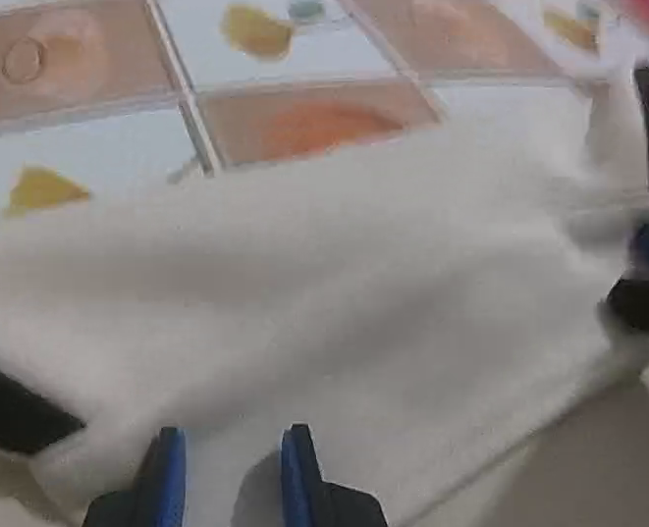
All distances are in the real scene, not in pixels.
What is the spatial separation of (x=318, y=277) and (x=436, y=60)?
0.169 metres

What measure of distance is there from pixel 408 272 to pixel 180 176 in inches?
3.39

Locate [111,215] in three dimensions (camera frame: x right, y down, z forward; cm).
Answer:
(-5.3, -1.2, 14.3)

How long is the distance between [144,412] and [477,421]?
0.080 m

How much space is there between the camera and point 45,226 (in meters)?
0.137

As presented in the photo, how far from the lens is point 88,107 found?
0.210 metres

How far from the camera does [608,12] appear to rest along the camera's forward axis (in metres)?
0.350

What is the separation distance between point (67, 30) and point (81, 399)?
0.196m

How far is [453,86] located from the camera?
10.24 inches

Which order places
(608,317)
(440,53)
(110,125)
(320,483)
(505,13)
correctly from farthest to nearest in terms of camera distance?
(505,13)
(440,53)
(110,125)
(608,317)
(320,483)

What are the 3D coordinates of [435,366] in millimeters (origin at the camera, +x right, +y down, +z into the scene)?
(28, 25, 146)

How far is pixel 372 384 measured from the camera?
0.140m

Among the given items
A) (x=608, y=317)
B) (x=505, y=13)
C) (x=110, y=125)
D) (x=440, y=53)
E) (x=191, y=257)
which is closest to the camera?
(x=191, y=257)

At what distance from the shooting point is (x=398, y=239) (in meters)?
0.159

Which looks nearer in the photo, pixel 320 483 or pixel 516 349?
pixel 320 483

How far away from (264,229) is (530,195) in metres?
0.091

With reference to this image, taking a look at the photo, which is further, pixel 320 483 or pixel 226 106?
pixel 226 106

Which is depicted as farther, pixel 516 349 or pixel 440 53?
pixel 440 53

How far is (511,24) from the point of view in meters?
0.319

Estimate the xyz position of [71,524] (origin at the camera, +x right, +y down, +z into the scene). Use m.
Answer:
(-0.052, 0.055, 0.110)

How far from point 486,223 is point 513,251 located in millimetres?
12

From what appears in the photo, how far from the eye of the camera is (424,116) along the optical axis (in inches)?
9.48

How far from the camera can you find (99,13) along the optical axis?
0.835 feet
